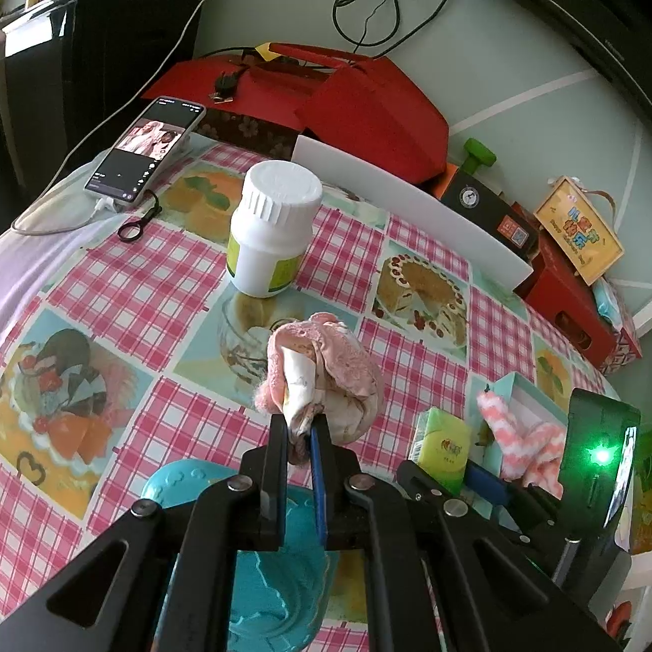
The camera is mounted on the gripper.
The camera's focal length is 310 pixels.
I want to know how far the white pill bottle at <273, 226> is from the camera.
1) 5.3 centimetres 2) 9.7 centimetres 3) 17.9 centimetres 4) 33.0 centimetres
3

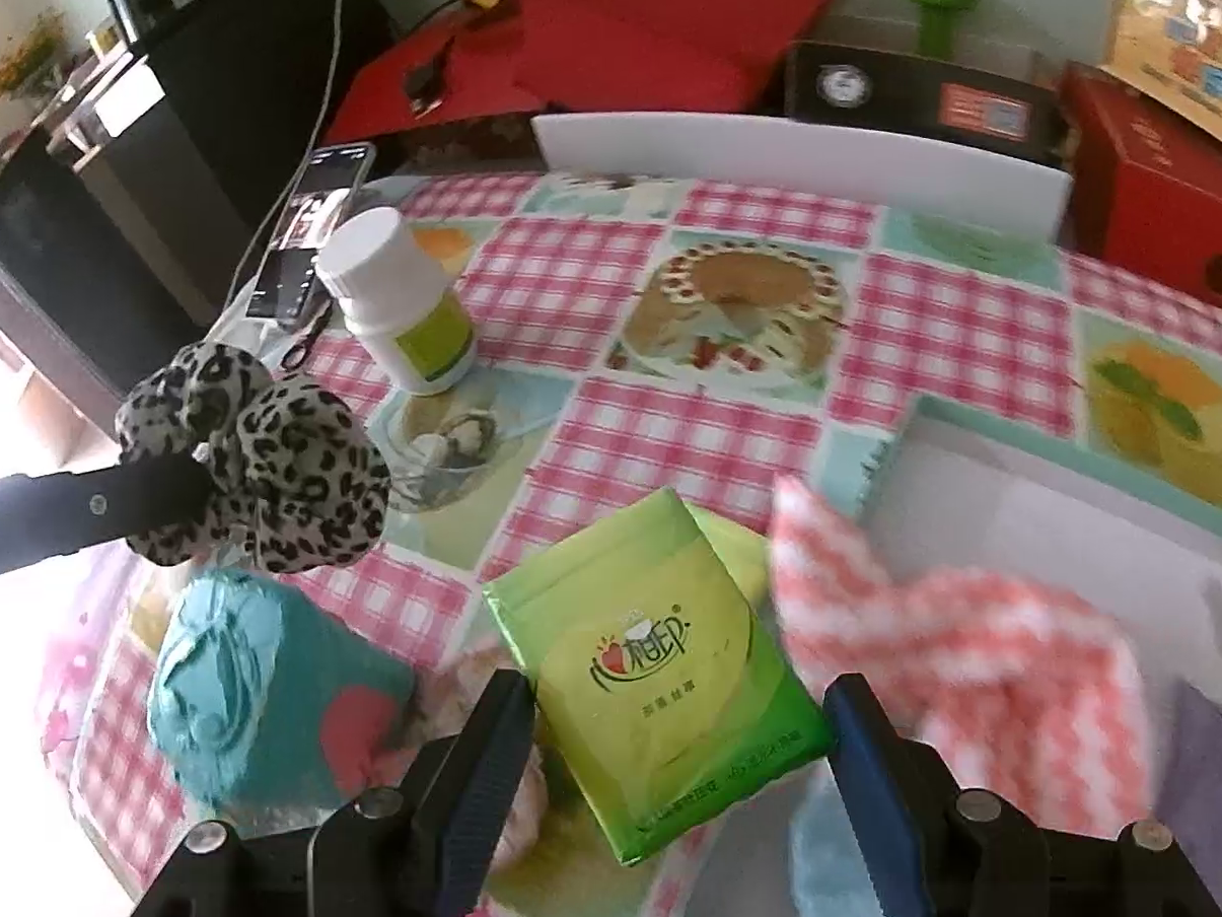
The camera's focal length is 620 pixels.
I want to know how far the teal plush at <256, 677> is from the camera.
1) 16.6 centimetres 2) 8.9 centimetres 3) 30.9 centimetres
1

